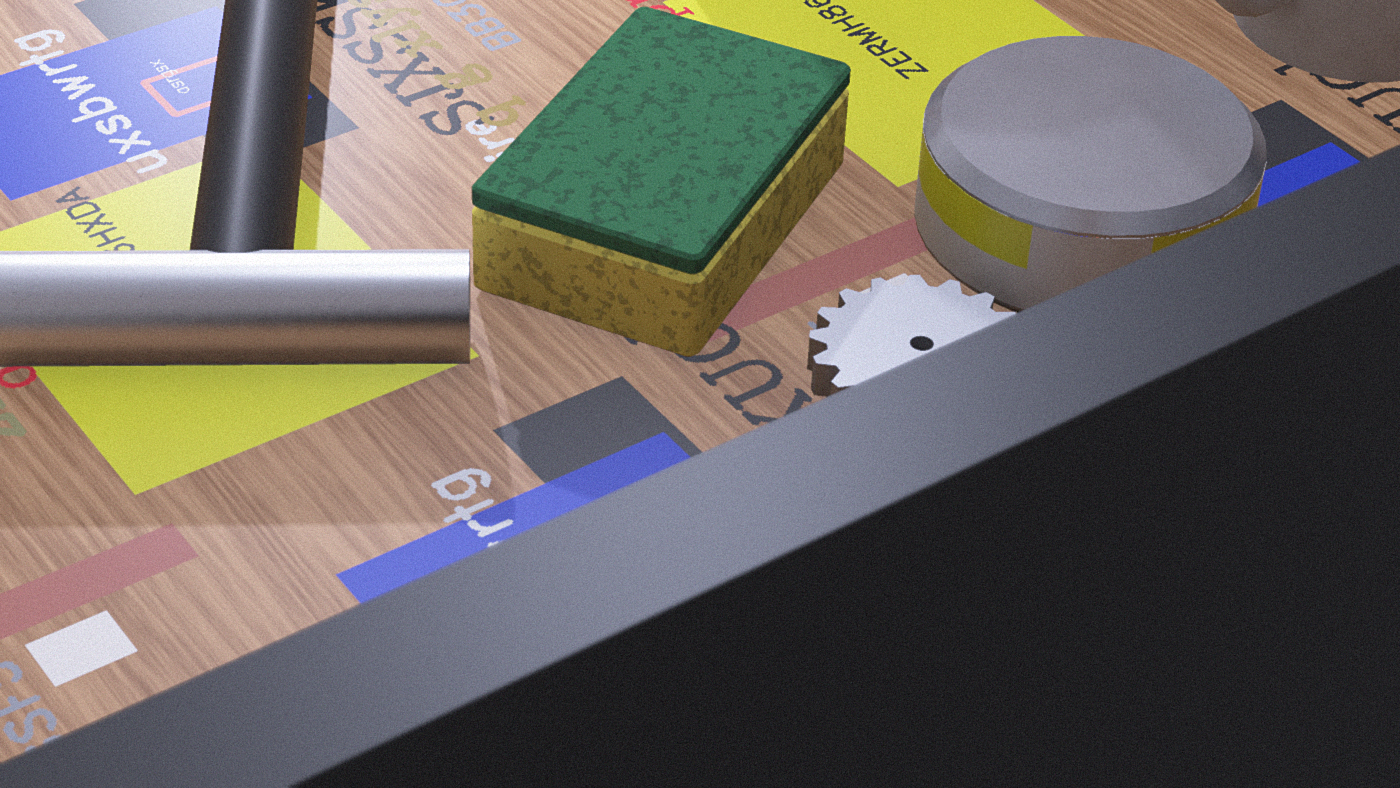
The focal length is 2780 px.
depth reading for the can at pixel 1077,163 = 67.3 centimeters
the sponge at pixel 660,179 camera distance = 66.8 centimeters
measured depth of the spot at 1002,490 = 34.9 centimeters
deeper object, the spot at 918,501 vs the spot at 1375,376 = the spot at 1375,376
the spot at 942,262 distance from lens = 69.0 centimeters
viewer distance to the spot at 1075,163 = 67.3 centimeters
the sponge at pixel 660,179 → the can at pixel 1077,163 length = 10.1 centimeters
